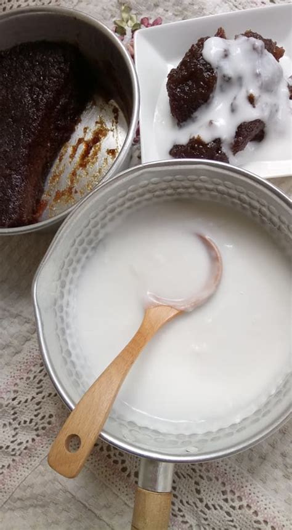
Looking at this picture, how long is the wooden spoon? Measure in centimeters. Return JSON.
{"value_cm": 17.8}
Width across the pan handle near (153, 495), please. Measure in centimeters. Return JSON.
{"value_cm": 2.5}
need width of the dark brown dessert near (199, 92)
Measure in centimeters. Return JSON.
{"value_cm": 9.9}
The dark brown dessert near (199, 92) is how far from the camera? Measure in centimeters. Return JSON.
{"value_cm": 64.9}
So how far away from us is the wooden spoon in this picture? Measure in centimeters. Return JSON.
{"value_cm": 53.8}
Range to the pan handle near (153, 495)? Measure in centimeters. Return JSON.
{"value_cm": 56.9}
